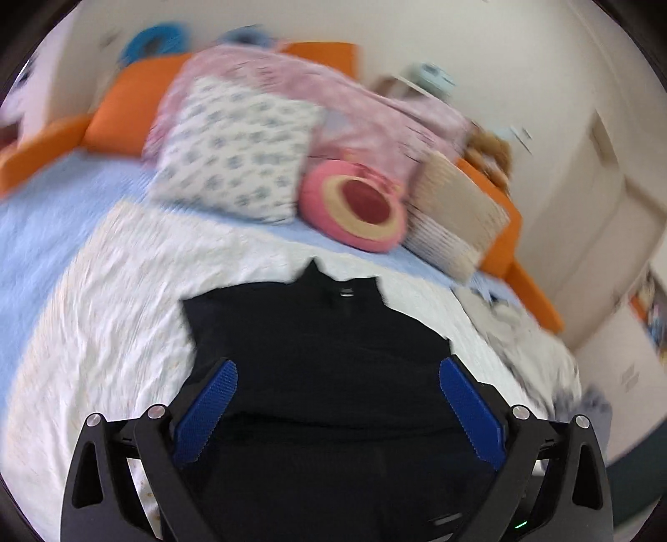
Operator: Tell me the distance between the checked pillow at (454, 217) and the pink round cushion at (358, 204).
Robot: 36.9 centimeters.
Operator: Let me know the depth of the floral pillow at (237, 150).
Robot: 52.0 centimeters.
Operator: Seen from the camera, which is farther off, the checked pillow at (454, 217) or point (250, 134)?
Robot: The checked pillow at (454, 217).
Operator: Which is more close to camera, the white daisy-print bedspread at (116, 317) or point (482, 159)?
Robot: The white daisy-print bedspread at (116, 317).
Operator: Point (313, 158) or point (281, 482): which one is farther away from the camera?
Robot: Point (313, 158).
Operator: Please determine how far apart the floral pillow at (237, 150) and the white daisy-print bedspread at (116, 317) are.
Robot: 45.4 centimeters.
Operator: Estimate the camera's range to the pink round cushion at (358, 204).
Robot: 67.3 centimeters.
